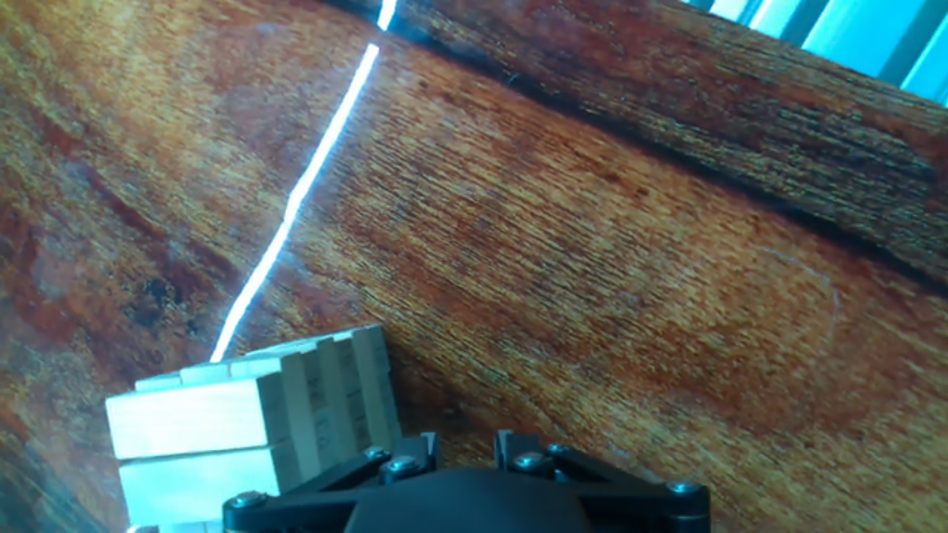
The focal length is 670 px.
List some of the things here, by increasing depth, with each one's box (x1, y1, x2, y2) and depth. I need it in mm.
- wooden block: [107, 373, 289, 459]; 253 mm
- wooden block: [120, 440, 301, 526]; 262 mm
- wooden block: [231, 352, 335, 481]; 267 mm
- wooden block: [179, 361, 231, 385]; 274 mm
- wooden block: [135, 372, 181, 392]; 278 mm
- wooden block: [313, 407, 341, 465]; 284 mm
- wooden block: [333, 338, 361, 397]; 310 mm
- wooden block: [347, 389, 373, 452]; 311 mm
- wooden block: [351, 326, 400, 450]; 330 mm

